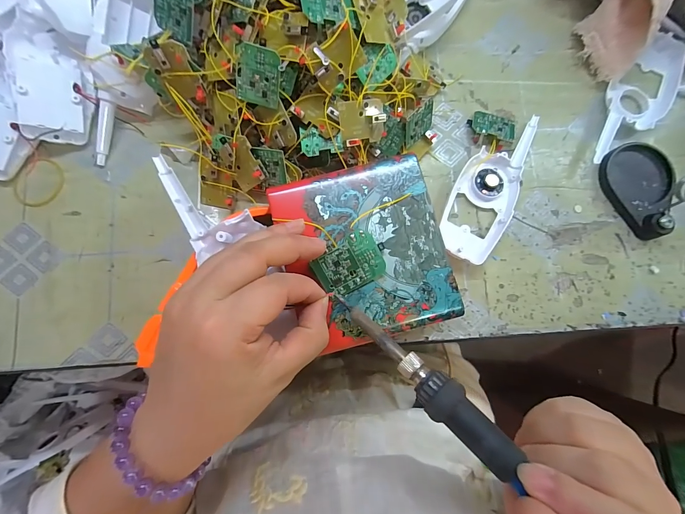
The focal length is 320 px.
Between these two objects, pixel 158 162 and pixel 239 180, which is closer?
pixel 158 162

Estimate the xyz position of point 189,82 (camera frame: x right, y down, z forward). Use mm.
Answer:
(-127, -145, 274)

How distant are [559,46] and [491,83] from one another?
3.41 inches

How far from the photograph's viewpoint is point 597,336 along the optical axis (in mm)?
866

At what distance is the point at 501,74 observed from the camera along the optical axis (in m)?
0.34

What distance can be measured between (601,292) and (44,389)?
29.85 inches

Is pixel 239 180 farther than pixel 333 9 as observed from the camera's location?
Yes

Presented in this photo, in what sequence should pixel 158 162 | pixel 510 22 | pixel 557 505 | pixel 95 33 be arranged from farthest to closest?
pixel 510 22, pixel 95 33, pixel 158 162, pixel 557 505

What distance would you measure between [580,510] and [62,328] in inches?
15.23

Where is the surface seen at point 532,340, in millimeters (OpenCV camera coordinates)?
(524, 230, 868)

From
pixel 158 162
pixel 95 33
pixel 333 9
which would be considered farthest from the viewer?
pixel 95 33

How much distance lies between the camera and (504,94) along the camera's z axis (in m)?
0.33

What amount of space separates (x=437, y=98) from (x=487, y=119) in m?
0.05

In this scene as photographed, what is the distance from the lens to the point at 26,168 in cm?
31.5

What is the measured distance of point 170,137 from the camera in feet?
1.06

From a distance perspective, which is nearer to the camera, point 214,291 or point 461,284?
point 214,291

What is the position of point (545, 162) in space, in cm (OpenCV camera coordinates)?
(20.5, -9.5, 32.1)

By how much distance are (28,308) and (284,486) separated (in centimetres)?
27.9

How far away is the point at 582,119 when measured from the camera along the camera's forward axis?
33.1 cm

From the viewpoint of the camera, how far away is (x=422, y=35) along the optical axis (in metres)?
0.33

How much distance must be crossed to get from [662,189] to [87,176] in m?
0.56

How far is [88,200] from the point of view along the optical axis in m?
0.31

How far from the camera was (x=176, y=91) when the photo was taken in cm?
27.7
